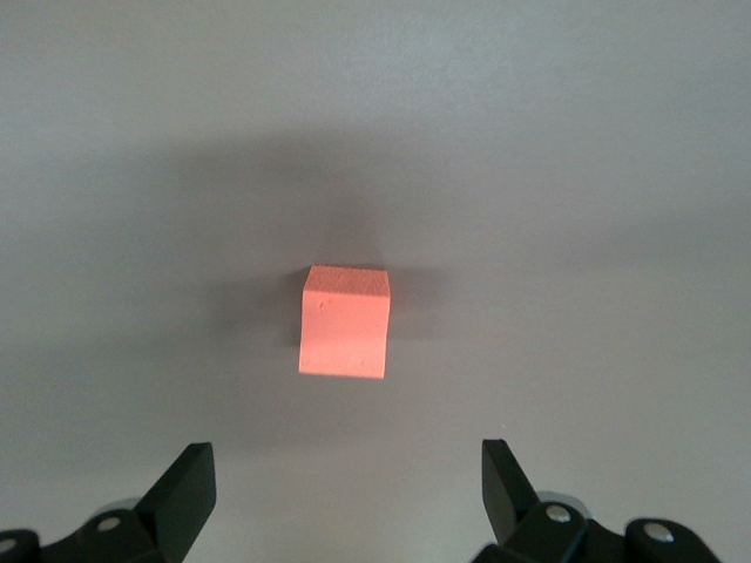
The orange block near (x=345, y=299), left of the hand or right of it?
left
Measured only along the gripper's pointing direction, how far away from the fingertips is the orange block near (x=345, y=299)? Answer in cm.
15.7 centimetres
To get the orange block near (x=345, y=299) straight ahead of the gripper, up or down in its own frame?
up
